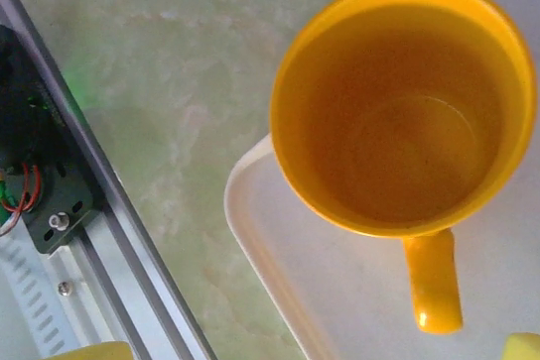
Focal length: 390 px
<question>Suppose the handle gets bumped leftward in the photo. Does that move it toward the centre?</question>
<answer>Yes.</answer>
<question>Does the handle appear somewhere other than right of the photo's centre?</question>
<answer>No.</answer>
<question>Under the rule 'ignore the handle unless it is the farther of it and the yellow cup from the lens', is the handle ignored?</question>
<answer>Yes.</answer>
<question>With the camera turning rightward, would whatever is at the centre of the current view leave the shot earlier or later than the yellow cup?</question>
<answer>Earlier.</answer>
